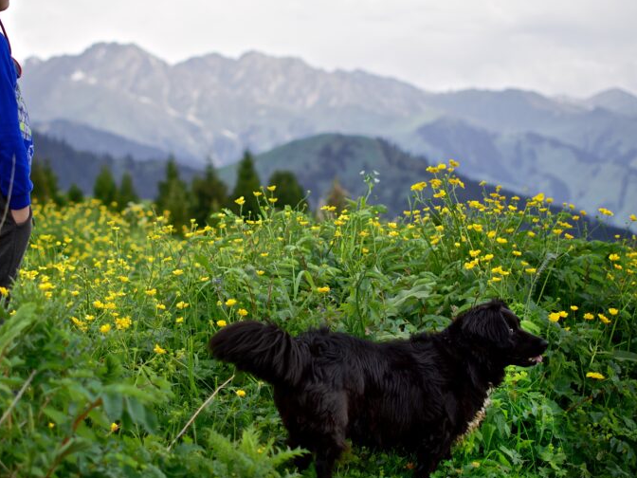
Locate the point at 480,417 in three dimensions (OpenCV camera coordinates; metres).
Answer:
(1.20, 1.34, 5.48)

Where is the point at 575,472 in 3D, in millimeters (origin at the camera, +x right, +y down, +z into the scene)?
(1986, 1824, 5819)

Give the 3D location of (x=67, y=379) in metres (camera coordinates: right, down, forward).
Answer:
(-1.13, 0.64, 2.98)

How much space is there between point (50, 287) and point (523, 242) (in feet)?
16.2

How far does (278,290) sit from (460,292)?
1.81 m

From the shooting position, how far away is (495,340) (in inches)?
207

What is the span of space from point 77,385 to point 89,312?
2845 mm

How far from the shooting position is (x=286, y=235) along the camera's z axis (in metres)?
7.33

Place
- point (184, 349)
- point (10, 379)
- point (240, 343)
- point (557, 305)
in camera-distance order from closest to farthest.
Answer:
point (10, 379)
point (240, 343)
point (184, 349)
point (557, 305)

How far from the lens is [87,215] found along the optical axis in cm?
1287

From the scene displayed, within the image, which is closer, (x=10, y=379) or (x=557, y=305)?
(x=10, y=379)

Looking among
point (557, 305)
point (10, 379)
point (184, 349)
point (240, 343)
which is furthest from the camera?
point (557, 305)

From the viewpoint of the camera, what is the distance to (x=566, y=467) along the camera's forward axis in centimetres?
586

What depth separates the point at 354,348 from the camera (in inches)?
194

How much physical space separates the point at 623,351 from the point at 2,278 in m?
5.49

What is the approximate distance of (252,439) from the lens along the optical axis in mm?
3991

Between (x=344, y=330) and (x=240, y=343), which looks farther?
(x=344, y=330)

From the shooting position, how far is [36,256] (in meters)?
7.62

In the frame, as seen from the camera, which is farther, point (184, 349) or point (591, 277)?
point (591, 277)

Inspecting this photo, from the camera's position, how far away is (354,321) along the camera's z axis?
605 cm

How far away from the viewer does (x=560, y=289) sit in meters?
7.20

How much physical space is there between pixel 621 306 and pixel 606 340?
45cm

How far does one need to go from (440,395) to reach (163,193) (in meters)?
59.1
